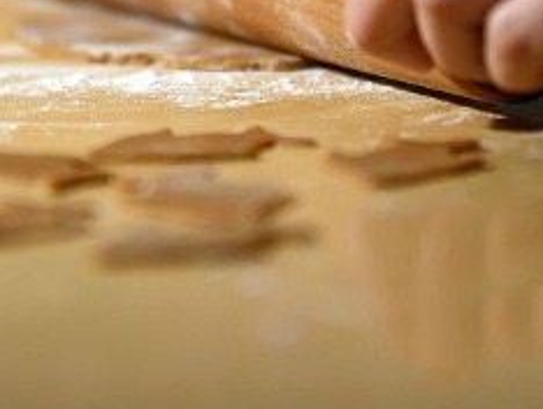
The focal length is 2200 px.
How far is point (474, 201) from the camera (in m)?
0.617
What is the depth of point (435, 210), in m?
0.609
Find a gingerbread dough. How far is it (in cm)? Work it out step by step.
Location: (145, 42)
Edge pixels: (19, 26), (305, 63)
Size in the image = √((305 - 19)² + (63 - 26)²) = 288 px
True size ≈ 11.0 cm
Depth = focal length × true size / size in the image = 2200 × 11.0 / 288 = 84.0 cm
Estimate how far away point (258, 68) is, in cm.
78.8
